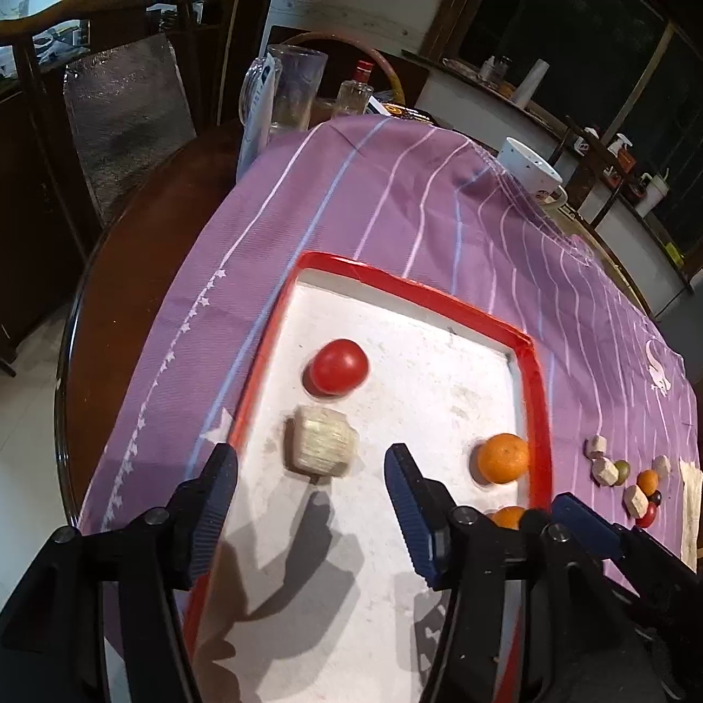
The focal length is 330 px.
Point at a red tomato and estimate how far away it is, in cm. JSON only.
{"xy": [335, 373], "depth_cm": 18.0}
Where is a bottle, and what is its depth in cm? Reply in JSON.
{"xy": [357, 90], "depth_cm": 40.4}
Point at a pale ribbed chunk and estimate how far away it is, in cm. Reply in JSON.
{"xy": [322, 449], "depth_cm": 15.3}
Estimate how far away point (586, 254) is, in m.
0.432
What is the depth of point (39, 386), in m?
0.824
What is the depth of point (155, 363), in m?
0.187
